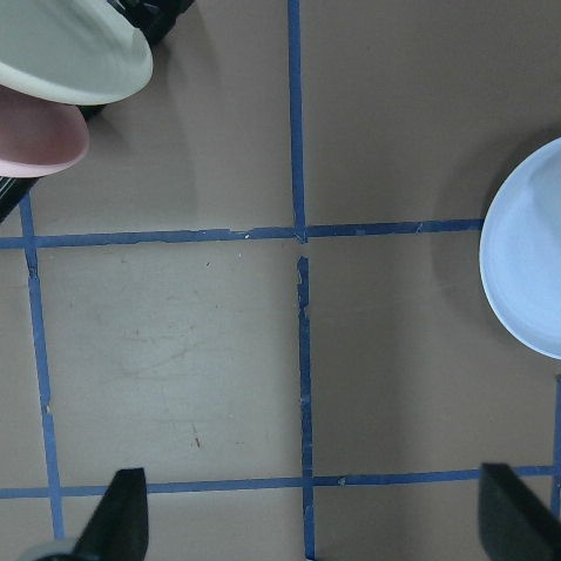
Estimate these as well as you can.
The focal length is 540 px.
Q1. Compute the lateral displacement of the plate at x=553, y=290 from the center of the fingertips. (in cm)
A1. Something like 24.4 centimetres to the right.

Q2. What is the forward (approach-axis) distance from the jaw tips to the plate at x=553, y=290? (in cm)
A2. That'd be 33.6 centimetres.

